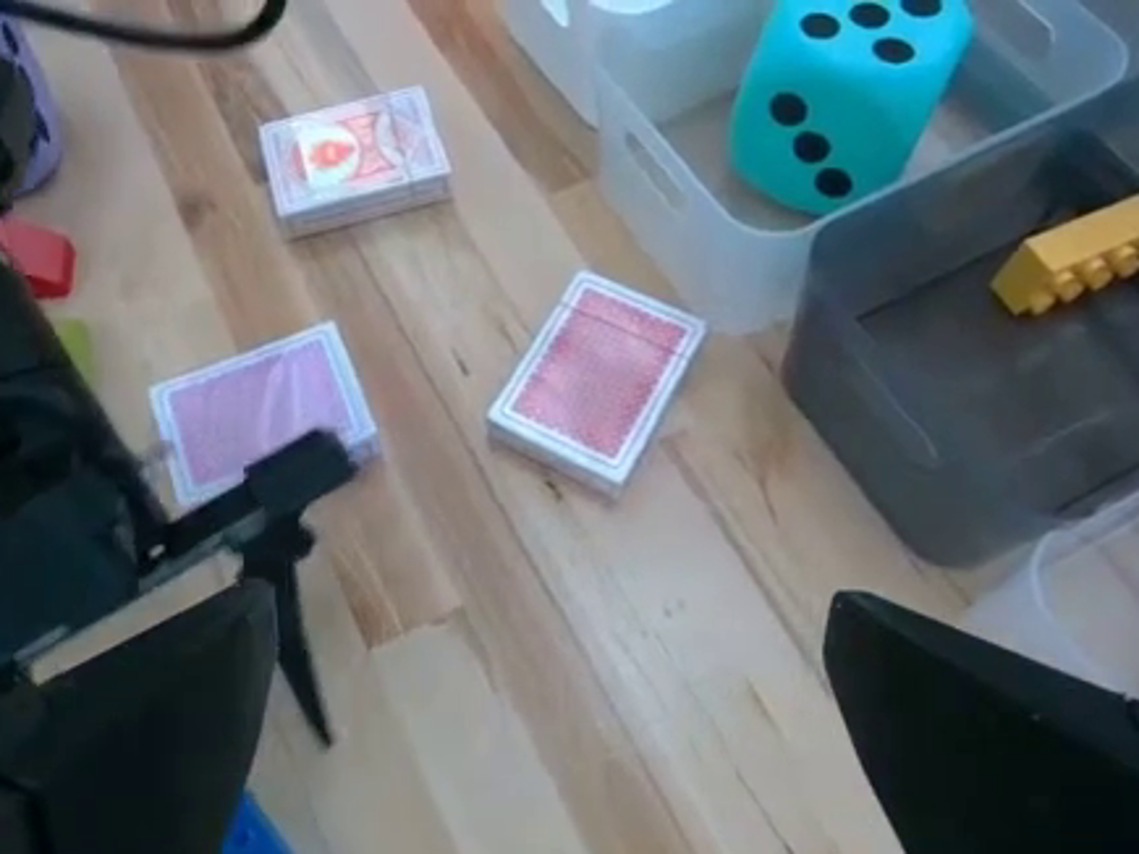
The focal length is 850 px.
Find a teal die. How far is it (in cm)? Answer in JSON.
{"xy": [854, 56], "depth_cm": 35.4}
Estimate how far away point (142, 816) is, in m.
0.073
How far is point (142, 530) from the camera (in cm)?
27.4
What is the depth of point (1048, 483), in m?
0.362
